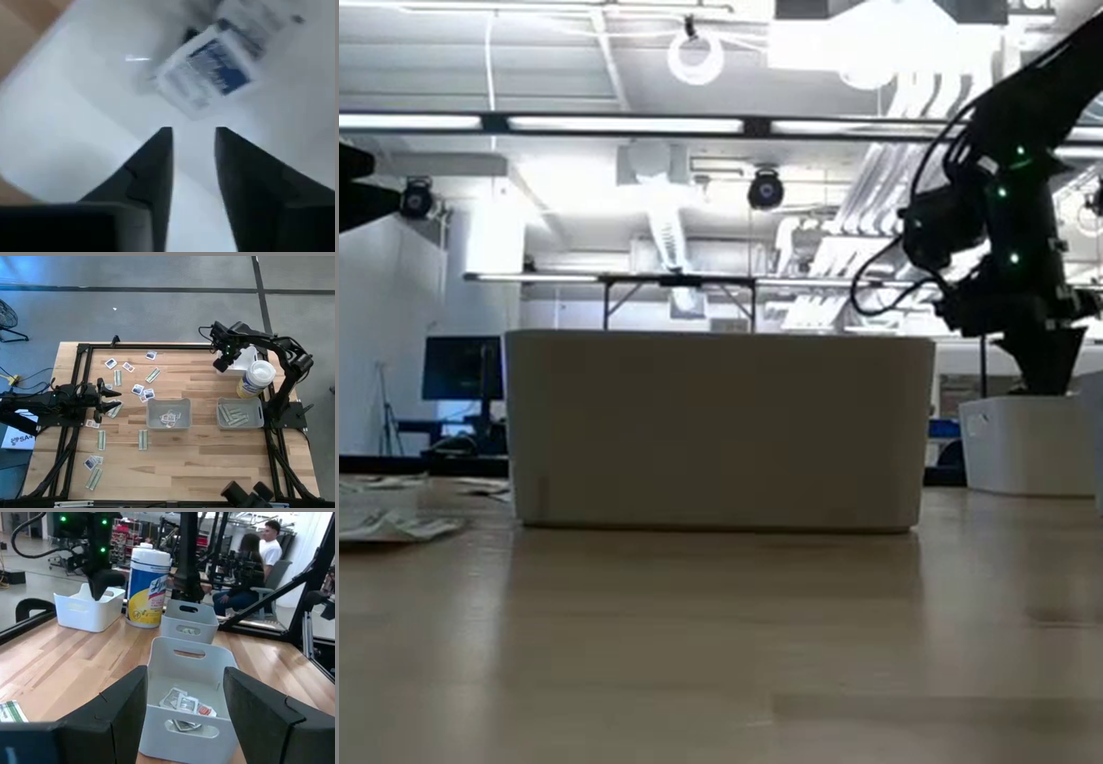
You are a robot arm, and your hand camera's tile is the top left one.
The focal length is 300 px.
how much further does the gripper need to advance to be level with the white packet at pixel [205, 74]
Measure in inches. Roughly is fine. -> Approximately 3 inches.
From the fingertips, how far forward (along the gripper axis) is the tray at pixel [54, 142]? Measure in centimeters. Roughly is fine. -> Roughly 7 centimeters.
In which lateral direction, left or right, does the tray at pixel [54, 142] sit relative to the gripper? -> Left!
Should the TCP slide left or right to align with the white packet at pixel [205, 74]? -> It's right for the white packet at pixel [205, 74].
